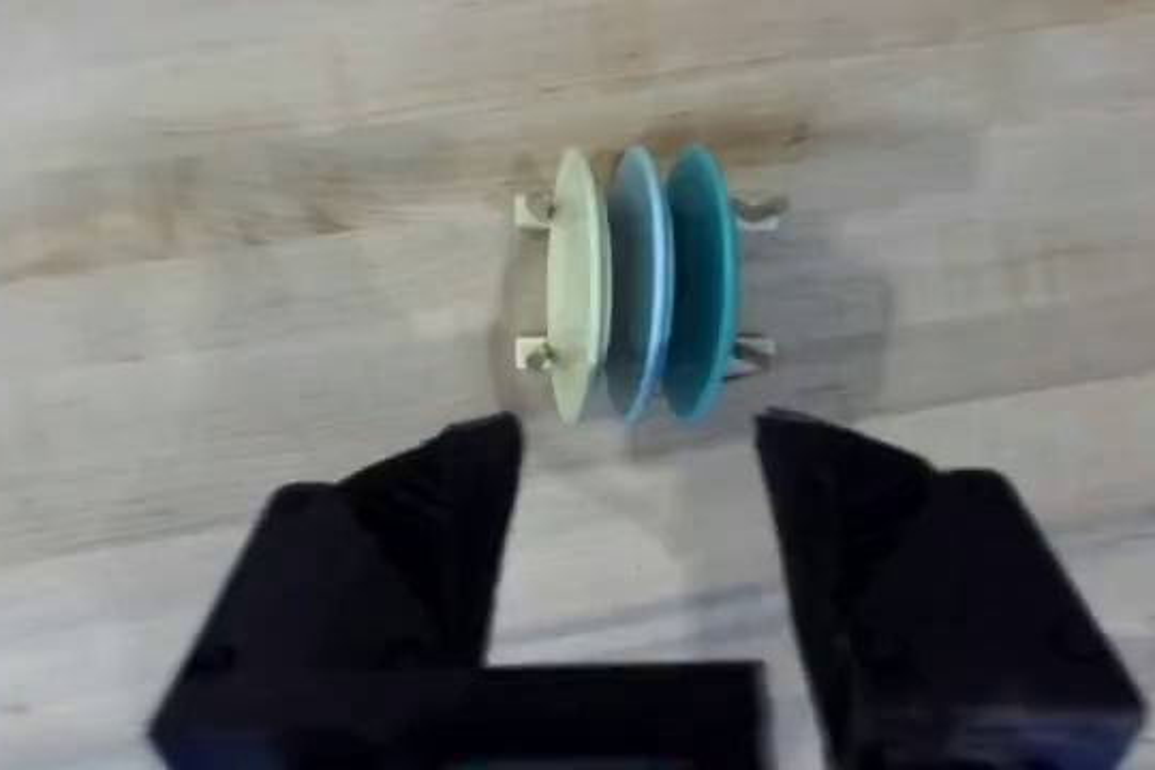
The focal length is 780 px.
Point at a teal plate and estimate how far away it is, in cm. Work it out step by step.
Pixel: (698, 193)
Edge pixels: (698, 420), (704, 151)
Apparent size = √((704 - 698)² + (420 - 151)²) = 269 px
Actual size ≈ 10.3 cm
Distance = focal length × actual size / apparent size = 780 × 10.3 / 269 = 29.9 cm
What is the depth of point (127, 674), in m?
0.401
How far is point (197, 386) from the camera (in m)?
0.385
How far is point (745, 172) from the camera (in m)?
0.388
